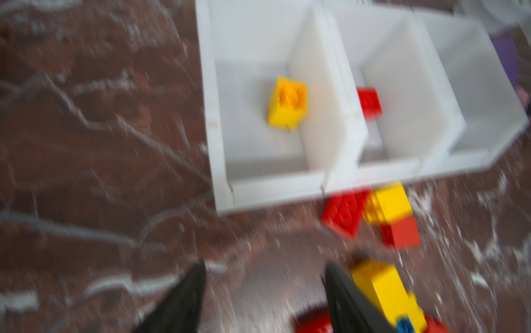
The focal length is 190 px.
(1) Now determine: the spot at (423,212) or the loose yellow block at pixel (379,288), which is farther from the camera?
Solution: The spot at (423,212).
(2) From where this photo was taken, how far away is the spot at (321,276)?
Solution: Approx. 199 mm.
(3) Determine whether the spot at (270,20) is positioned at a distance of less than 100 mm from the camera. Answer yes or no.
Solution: No.
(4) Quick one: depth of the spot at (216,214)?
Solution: Approx. 191 mm.
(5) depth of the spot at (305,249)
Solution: Approx. 202 mm.
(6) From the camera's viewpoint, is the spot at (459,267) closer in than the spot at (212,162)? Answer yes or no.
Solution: No.
